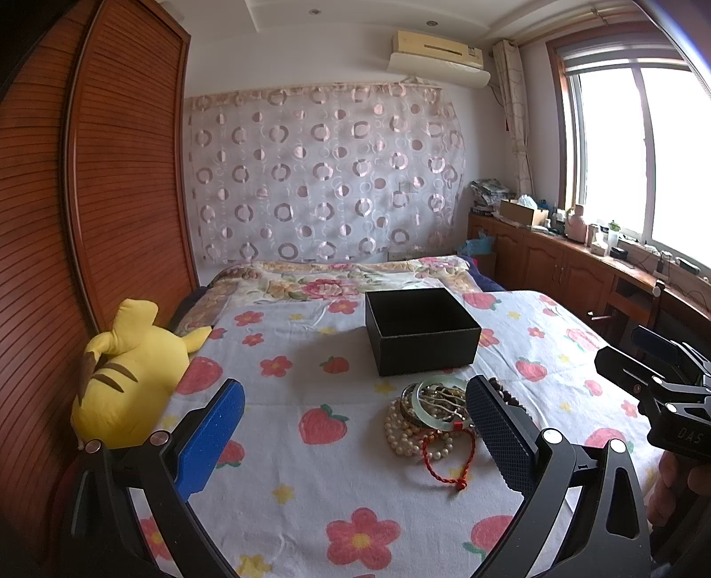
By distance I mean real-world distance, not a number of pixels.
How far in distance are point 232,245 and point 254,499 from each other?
220.9 centimetres

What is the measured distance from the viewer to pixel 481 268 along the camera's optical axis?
1.91 meters

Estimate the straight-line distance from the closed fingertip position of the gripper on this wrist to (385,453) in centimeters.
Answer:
14.1

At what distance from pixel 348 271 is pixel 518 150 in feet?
5.75

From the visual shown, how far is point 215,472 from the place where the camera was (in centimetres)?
19.2

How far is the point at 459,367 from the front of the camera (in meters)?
0.33

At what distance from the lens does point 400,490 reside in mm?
186

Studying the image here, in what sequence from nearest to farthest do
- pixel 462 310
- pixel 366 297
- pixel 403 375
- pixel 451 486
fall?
pixel 451 486 < pixel 403 375 < pixel 462 310 < pixel 366 297

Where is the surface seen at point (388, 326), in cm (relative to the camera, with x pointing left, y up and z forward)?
(-5.1, -3.7, 41.6)

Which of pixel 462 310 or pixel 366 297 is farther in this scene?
pixel 366 297

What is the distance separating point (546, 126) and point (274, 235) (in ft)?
7.95

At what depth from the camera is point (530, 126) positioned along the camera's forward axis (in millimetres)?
1572

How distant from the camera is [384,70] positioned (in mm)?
1623

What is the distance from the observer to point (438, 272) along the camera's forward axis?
1.39m

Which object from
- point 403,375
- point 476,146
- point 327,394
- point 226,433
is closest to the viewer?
point 226,433

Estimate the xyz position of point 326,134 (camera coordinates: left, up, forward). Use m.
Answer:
(0.217, 1.294, 1.816)

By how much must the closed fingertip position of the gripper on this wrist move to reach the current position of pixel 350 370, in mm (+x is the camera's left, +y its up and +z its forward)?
(5, -49, 203)

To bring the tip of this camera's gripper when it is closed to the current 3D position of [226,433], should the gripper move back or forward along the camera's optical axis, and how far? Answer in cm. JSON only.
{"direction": "back", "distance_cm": 4.2}

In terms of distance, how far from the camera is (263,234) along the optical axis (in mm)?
2082

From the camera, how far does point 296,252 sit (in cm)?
219.1

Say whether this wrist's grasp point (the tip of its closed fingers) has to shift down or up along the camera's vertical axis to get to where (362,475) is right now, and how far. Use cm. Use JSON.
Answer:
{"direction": "down", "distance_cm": 11.4}

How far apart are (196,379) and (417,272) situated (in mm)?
1282

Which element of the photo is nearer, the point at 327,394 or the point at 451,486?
the point at 451,486

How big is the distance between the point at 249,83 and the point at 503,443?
2469 mm

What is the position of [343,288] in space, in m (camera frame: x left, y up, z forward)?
(0.052, 0.066, 1.270)

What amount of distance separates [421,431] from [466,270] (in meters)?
1.28

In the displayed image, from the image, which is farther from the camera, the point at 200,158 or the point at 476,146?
the point at 476,146
